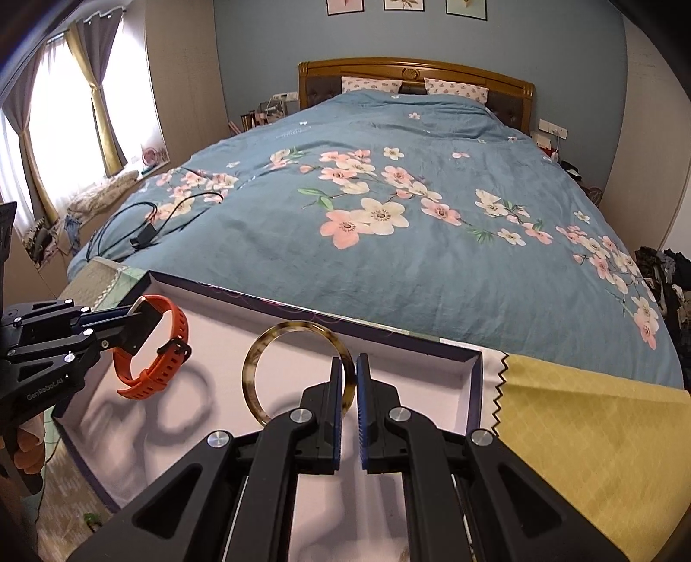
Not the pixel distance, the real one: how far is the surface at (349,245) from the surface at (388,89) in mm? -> 1732mm
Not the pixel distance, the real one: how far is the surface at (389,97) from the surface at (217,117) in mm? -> 1808mm
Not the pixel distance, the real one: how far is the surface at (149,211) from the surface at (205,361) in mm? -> 700mm
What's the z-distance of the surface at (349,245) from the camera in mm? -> 370mm
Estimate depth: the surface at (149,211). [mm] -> 594mm
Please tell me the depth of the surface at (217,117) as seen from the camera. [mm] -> 1992mm
